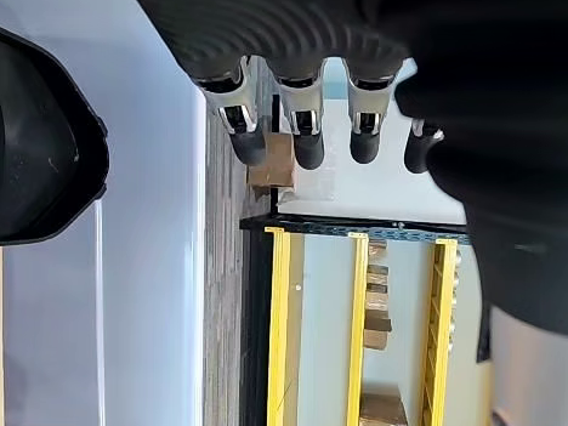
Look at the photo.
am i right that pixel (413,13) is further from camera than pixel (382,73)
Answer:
no
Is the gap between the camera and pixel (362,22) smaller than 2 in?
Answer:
no
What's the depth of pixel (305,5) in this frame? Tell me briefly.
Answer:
2.8 in from the camera.
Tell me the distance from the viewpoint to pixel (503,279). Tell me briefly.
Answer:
2.3 in, roughly.
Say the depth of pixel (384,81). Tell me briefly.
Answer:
It's about 5.5 in away.
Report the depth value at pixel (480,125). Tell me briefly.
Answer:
The depth is 2.1 in.
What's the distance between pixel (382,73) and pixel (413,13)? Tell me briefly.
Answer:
About 3.0 in, straight-line.
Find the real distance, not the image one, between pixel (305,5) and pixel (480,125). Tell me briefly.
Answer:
I get 1.5 in.
